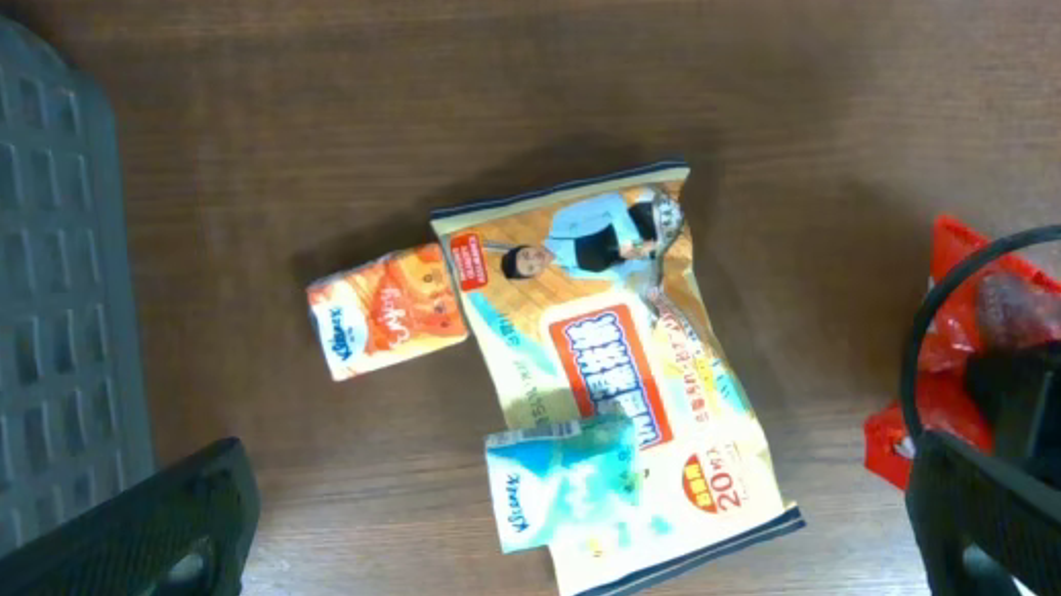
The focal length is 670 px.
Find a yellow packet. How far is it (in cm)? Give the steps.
Pixel: (570, 254)
Edges: (504, 413), (716, 340)
Size in the image = √((716 − 504)² + (413 − 340)²) = 224 px
Actual size ≈ 11.6 cm
Distance from the camera = focal length × actual size / size in the image = 670 × 11.6 / 224 = 34.7 cm
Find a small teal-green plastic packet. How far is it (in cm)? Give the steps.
Pixel: (566, 482)
Edges: (491, 494), (635, 471)
Size in the image = √((635 − 491)² + (494 − 471)²) = 146 px
Actual size ≈ 7.0 cm
Distance from the camera = focal length × actual size / size in the image = 670 × 7.0 / 146 = 32.1 cm
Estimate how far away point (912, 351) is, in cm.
34.1
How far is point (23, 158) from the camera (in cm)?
28.6
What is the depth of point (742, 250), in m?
0.373
